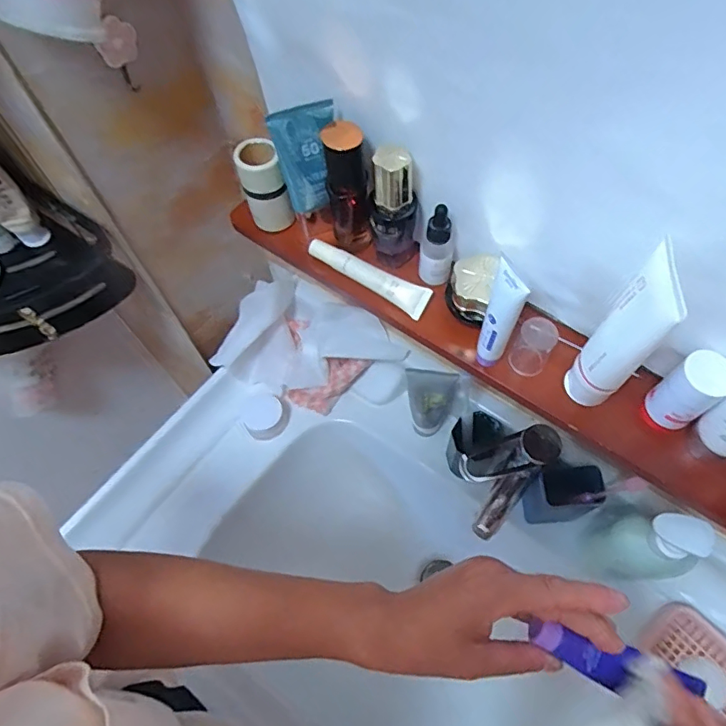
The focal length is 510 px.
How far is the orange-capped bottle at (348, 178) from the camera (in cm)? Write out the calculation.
Edges: (340, 119), (352, 253)
Real size ≈ 11.4 cm
Size in the image = √((352 - 340)² + (253 - 119)²) = 135 px
Distance from the camera = focal length · real size / size in the image = 510 · 11.4 / 135 = 43.1 cm
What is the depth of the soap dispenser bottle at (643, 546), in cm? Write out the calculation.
Edges: (585, 543), (716, 539)
Real size ≈ 13.5 cm
Size in the image = √((716 - 585)² + (543 - 539)²) = 131 px
Distance from the camera = focal length · real size / size in the image = 510 · 13.5 / 131 = 52.6 cm
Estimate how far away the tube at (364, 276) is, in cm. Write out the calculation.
Edges: (307, 247), (426, 307)
Real size ≈ 11.9 cm
Size in the image = √((426 - 307)² + (307 - 247)²) = 133 px
Distance from the camera = focal length · real size / size in the image = 510 · 11.9 / 133 = 45.6 cm
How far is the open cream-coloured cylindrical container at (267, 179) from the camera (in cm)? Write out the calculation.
Edges: (248, 138), (277, 233)
Real size ≈ 8.8 cm
Size in the image = √((277 - 248)² + (233 - 138)²) = 99 px
Distance from the camera = focal length · real size / size in the image = 510 · 8.8 / 99 = 45.3 cm
